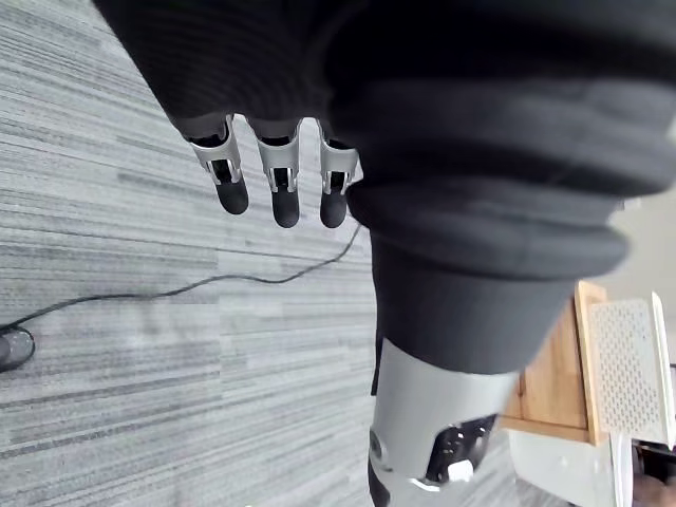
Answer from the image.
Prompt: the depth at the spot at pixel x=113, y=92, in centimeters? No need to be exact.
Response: Roughly 58 centimeters.

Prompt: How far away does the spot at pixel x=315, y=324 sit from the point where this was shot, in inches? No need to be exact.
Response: About 31 inches.

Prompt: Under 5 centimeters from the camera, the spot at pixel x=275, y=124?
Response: No

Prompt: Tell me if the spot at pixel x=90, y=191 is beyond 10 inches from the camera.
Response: Yes

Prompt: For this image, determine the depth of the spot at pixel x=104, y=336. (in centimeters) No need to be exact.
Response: Its depth is about 52 centimeters.

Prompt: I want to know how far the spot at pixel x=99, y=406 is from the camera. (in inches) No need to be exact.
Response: Roughly 20 inches.

